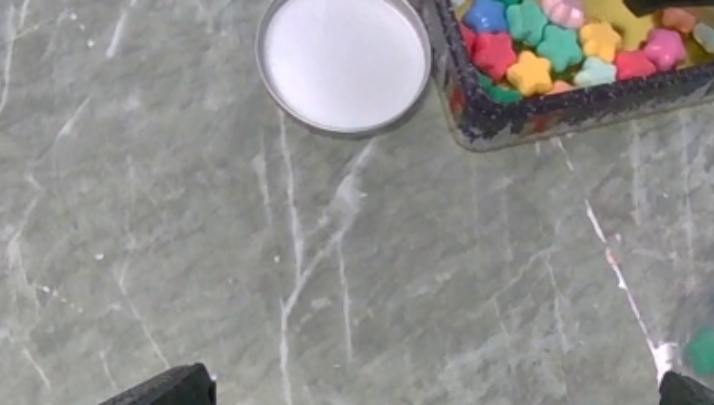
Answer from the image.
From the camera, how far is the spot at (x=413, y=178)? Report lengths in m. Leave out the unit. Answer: 0.394
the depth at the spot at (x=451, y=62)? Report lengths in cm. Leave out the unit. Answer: 37.4
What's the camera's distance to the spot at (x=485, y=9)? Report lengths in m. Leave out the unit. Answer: 0.404
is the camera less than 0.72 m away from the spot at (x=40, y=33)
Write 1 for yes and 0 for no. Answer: 1
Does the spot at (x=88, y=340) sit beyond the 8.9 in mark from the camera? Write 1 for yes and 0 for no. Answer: 1
